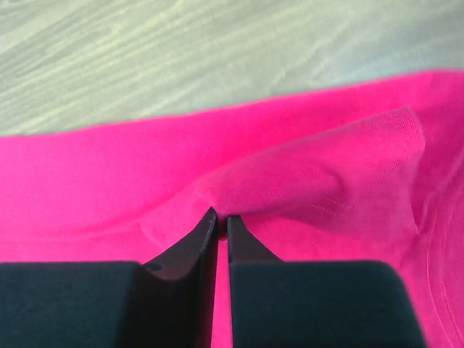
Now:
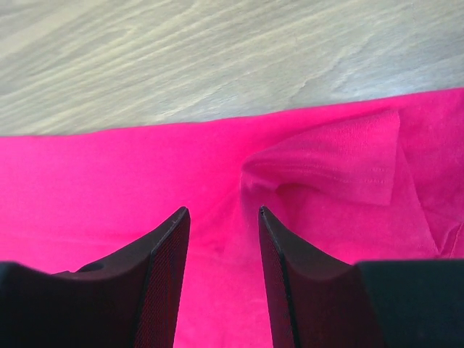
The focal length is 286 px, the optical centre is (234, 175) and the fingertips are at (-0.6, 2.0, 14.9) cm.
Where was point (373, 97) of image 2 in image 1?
[349, 83]
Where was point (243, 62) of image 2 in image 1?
[226, 55]
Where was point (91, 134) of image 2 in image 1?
[77, 132]
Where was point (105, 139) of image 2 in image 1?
[91, 136]
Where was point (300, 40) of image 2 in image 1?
[279, 32]
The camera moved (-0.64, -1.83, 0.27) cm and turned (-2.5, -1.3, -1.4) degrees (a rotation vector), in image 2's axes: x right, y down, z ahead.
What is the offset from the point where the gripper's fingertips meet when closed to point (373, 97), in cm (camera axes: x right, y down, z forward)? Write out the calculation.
Same point in image 1: (349, 83)
Lens distortion: small
Corrected for the turn = (349, 83) rotated by (2.5, 1.3, 1.4) degrees = (361, 71)
Parallax in y = 71 - 97 = -26 px
Pixels from centre = 71 - 175 = -104 px
Depth = (focal length * move down - pixels from centre * move ahead) / parallax = (286 * (-1.83) - (-104) * 0.27) / (-26) = (-523.38 - (-28.08)) / (-26) = -495.3 / (-26) = 19.1 cm
Right of the camera ~ 9.4 cm
Down from the camera ~ -5.2 cm
From the fingertips = (right, down, depth) - fingertips = (9.4, -5.2, 19.1) - (-0.6, 2.0, 14.9) = (10.0, -7.2, 4.2) cm
Would closing now pinch that exact spot? no
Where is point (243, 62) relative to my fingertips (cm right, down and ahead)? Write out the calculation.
Same point in image 1: (226, 55)
Lens distortion: small
Corrected for the turn = (226, 55) rotated by (2.5, 1.3, 1.4) degrees = (236, 40)
Parallax in y = 40 - 62 = -22 px
Pixels from centre = 40 - 175 = -135 px
Depth = (focal length * move down - pixels from centre * move ahead) / parallax = (286 * (-1.83) - (-135) * 0.27) / (-22) = (-523.38 - (-36.45)) / (-22) = -486.93 / (-22) = 22.1 cm
Right of the camera = (x - centre x) * depth / focal length = (243 - 234) * 22.1 / 286 = 0.7 cm
Down from the camera = (y - centre y) * depth / focal length = (62 - 175) * 22.1 / 286 = -8.7 cm
From the fingertips = (right, down, depth) - fingertips = (0.7, -8.7, 22.1) - (-0.6, 2.0, 14.9) = (1.3, -10.7, 7.2) cm
Would closing now pinch that exact spot? no
